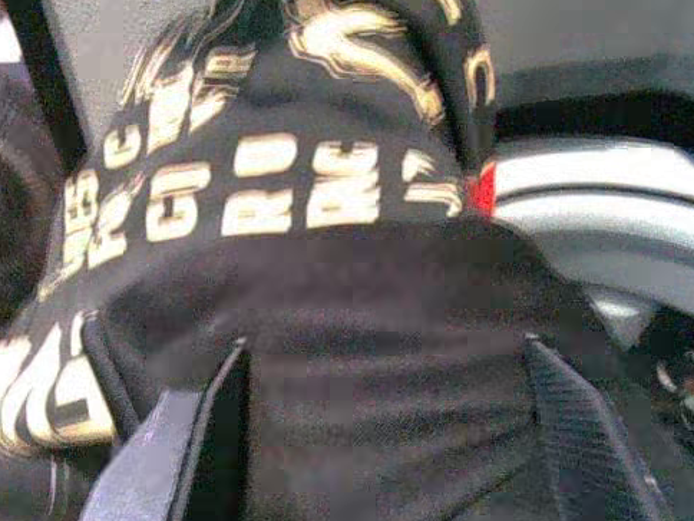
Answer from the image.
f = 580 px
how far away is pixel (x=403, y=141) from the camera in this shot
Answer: 188mm
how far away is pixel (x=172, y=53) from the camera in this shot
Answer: 273mm
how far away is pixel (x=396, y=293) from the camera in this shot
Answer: 123mm
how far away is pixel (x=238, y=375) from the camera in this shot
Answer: 108mm
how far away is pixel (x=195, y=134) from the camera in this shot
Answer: 211mm
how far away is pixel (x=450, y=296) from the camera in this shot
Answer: 122mm
